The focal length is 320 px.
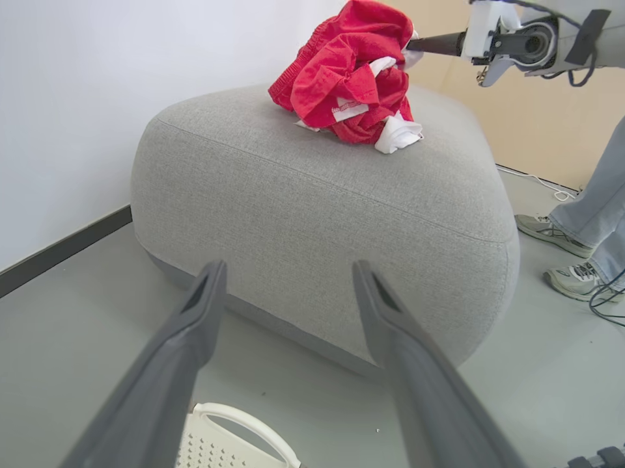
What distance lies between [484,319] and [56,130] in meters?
0.667

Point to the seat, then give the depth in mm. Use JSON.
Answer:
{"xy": [321, 214], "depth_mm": 364}

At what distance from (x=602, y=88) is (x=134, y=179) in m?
1.999

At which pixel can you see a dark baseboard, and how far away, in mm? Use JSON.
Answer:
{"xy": [4, 279], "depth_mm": 481}

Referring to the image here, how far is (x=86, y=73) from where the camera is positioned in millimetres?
481

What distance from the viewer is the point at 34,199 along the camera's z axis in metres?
0.486

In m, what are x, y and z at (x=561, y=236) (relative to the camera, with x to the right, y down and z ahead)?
(0.845, 0.008, 1.096)

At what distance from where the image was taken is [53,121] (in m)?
0.463

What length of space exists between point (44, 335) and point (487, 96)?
1.932 m

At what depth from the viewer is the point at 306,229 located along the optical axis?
0.372 m

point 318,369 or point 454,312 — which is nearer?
point 454,312

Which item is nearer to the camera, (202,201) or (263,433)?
(263,433)

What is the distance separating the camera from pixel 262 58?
95.5 centimetres

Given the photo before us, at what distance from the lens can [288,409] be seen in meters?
0.457

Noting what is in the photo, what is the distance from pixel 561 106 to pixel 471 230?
1.707 metres

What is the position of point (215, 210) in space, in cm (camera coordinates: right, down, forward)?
(-12.3, -3.1, 40.1)

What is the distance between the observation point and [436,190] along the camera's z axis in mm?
366

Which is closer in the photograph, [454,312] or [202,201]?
[454,312]

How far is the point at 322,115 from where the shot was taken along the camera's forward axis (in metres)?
0.358
